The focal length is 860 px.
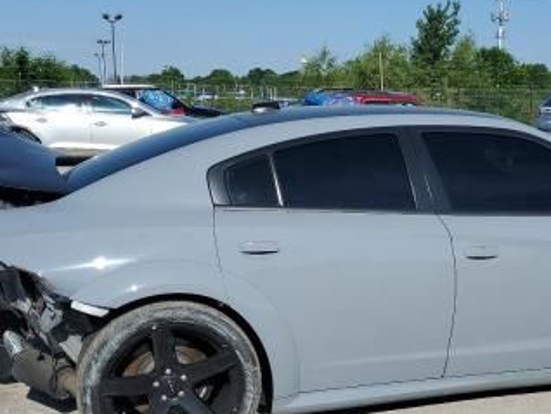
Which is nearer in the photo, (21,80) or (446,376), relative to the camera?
(446,376)

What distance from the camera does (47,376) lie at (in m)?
3.72

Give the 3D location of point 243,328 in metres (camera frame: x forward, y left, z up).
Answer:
(3.66, 0.13, -0.52)

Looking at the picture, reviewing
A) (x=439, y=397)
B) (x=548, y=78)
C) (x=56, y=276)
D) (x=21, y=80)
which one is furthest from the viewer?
(x=548, y=78)

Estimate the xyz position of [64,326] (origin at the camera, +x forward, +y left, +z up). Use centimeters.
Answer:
(356, 85, -49)

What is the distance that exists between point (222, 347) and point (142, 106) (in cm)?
1527

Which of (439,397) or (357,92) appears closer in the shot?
(439,397)

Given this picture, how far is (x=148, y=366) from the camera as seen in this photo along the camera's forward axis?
362 cm

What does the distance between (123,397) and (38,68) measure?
41.5 meters

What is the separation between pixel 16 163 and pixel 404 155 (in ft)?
5.68

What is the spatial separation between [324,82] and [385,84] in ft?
14.4

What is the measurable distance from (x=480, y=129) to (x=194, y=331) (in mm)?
1628

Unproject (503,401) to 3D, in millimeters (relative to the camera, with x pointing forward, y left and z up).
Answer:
(4218, -1151, -981)

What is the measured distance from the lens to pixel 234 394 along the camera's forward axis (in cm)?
364

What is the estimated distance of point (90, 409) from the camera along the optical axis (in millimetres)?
3529

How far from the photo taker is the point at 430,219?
379 cm

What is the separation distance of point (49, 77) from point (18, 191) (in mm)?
40675

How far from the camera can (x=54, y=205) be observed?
12.2ft

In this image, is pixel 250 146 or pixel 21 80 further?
pixel 21 80

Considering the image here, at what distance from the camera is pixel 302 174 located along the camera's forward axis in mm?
3812

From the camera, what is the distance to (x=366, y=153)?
388 centimetres

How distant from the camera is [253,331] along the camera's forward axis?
143 inches

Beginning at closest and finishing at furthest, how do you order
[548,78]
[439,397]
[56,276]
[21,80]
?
1. [56,276]
2. [439,397]
3. [21,80]
4. [548,78]
